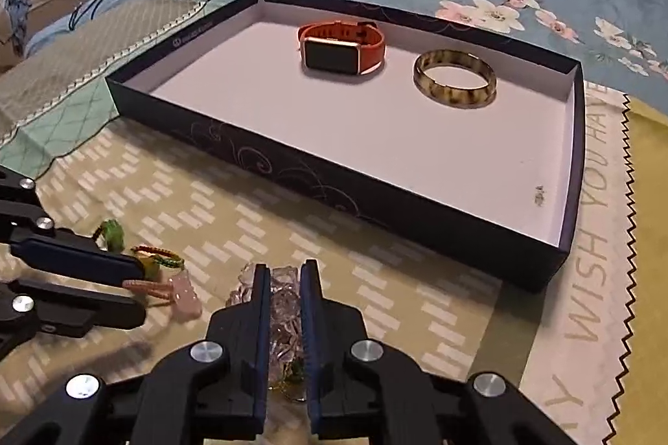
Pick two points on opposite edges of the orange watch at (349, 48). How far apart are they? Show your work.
Actual span ≈ 6.2 cm
Edges: (300, 48), (385, 48)
Span in pixels = 385 - 300 = 85 px
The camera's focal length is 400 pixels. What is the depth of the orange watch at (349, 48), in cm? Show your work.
Distance = focal length * actual span / span in pixels = 400 * 6.2 / 85 = 29.2 cm
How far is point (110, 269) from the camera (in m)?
0.155
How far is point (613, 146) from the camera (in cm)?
20.1
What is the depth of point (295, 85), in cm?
28.0
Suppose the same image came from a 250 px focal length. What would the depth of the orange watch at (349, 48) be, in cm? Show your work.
Distance = focal length * actual span / span in pixels = 250 * 6.2 / 85 = 18.2 cm
